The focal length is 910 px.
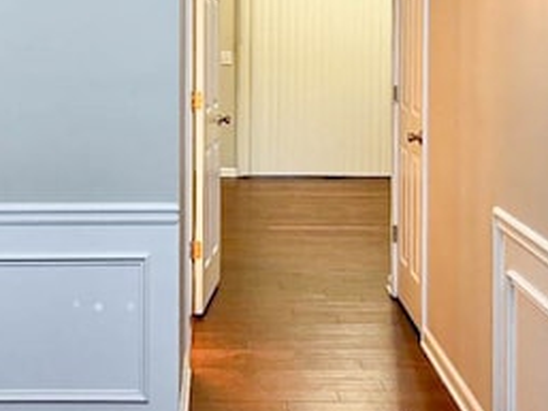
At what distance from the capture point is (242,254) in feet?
18.8

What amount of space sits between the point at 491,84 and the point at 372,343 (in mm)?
1544

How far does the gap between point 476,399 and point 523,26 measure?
1355 millimetres

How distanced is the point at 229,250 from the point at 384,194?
7.29 feet

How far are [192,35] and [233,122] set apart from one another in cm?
437

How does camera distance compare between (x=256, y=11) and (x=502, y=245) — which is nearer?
(x=502, y=245)

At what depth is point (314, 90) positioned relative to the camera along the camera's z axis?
27.3ft

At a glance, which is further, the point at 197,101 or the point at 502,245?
the point at 197,101

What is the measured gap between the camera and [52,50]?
9.25 ft

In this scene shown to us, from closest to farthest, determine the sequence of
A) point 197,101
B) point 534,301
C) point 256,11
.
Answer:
point 534,301 → point 197,101 → point 256,11

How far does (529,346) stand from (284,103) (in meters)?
5.79

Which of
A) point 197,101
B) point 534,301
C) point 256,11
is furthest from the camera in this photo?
point 256,11

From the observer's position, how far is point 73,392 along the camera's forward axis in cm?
303

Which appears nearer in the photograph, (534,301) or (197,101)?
(534,301)

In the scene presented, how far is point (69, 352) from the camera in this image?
9.90ft

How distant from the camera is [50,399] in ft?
9.95

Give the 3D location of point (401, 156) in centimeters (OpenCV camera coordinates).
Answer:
(65, -26, 469)

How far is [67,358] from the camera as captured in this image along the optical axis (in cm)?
302

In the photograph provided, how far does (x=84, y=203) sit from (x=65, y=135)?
229mm

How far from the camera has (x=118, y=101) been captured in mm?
2863

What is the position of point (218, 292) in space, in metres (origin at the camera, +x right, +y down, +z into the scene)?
(-0.30, 0.45, 4.89)

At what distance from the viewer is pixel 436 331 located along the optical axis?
3.92 meters

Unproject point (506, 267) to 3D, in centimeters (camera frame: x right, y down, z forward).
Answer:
(72, 18, 293)
